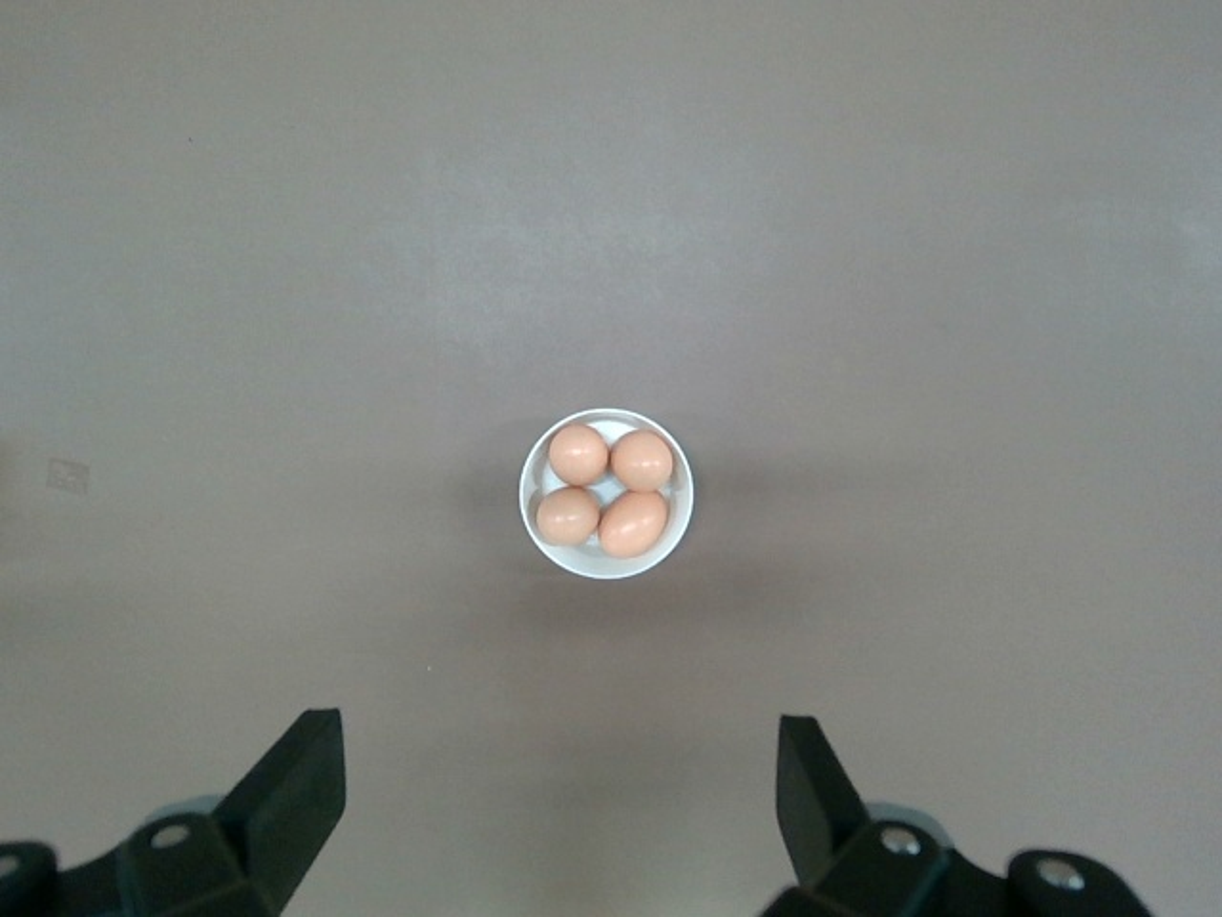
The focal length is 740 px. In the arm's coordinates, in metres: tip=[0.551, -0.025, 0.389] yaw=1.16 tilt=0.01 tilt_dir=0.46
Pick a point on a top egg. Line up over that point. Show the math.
Top egg: pixel (579, 447)
Going straight down, the gripper lands at: (589, 484)
Offset right in the image ≈ -0.006 m
Offset up in the image ≈ 0.027 m
Image right, in the arm's axes = (cos(yaw), sin(yaw)) = (cos(1.16), sin(1.16)) = (0.399, 0.917)
Image up, in the arm's axes = (-sin(yaw), cos(yaw)) = (-0.917, 0.399)
Move = offset right × image right + offset up × image up = -0.006 × (0.399, 0.917) + 0.027 × (-0.917, 0.399) = (-0.027, 0.005) m
Goal = tip + move = (0.551, -0.025) + (-0.027, 0.005) = (0.524, -0.020) m
Length of the move = √((-0.027)² + 0.005²) = 0.027 m
Already lined up (within 0.02 m)? 0.027 ≥ 0.02, so no
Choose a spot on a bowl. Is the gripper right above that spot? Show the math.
Bowl: pixel (587, 558)
Going straight down, the gripper lands at: (589, 484)
Offset right in the image ≈ -0.002 m
Offset up in the image ≈ -0.055 m
Image right, in the arm's axes = (cos(yaw), sin(yaw)) = (cos(1.16), sin(1.16)) = (0.399, 0.917)
Image up, in the arm's axes = (-sin(yaw), cos(yaw)) = (-0.917, 0.399)
Move = offset right × image right + offset up × image up = -0.002 × (0.399, 0.917) + (-0.055) × (-0.917, 0.399) = (0.050, -0.024) m
Goal = tip + move = (0.551, -0.025) + (0.050, -0.024) = (0.601, -0.049) m
Length of the move = √(0.050² + (-0.024)²) = 0.055 m
Lined up (within 0.02 m)? 0.055 ≥ 0.02, so no
